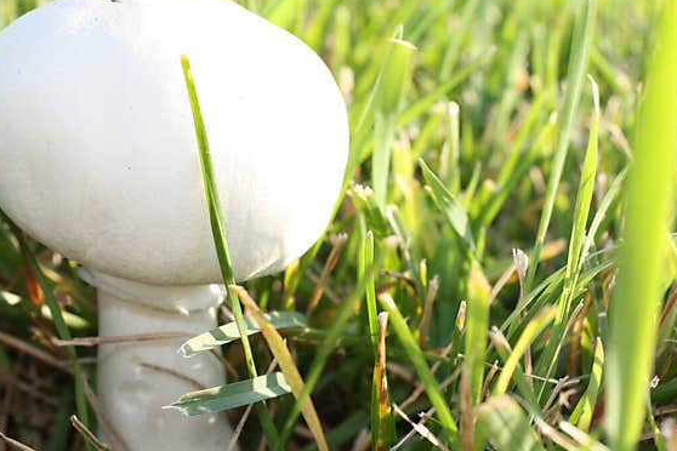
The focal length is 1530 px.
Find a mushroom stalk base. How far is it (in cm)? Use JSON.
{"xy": [160, 427], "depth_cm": 23.3}
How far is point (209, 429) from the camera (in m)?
0.236
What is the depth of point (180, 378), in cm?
23.1
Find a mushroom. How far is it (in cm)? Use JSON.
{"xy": [148, 198], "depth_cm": 19.7}
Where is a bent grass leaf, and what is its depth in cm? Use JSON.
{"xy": [234, 332], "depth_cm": 21.4}
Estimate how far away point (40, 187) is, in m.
0.199
